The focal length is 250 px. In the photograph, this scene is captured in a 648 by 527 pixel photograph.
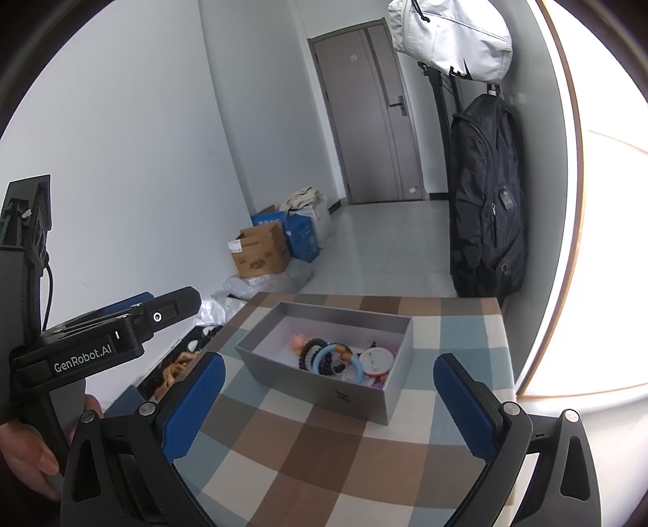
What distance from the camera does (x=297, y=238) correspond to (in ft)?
4.760

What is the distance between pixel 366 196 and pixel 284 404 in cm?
260.1

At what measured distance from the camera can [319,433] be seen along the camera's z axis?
0.720ft

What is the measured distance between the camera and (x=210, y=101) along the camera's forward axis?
1.020m

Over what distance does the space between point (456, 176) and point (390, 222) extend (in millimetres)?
1589

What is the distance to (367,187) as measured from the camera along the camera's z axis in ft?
8.301

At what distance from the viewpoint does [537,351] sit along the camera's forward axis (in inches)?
13.31

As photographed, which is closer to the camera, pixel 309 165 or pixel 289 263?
pixel 289 263

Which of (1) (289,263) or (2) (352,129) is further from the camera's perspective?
(2) (352,129)

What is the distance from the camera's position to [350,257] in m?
1.542

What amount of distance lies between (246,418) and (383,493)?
0.174m

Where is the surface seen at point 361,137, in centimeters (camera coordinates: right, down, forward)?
(30.9, -147.3, 223.2)

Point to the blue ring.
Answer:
[338,359]

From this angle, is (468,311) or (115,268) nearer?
(468,311)

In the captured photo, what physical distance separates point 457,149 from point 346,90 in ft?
7.524

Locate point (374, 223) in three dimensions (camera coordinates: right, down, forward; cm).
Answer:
(36.5, -48.6, 201.3)

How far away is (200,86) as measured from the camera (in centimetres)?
92.6

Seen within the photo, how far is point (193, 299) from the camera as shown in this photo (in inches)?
5.74
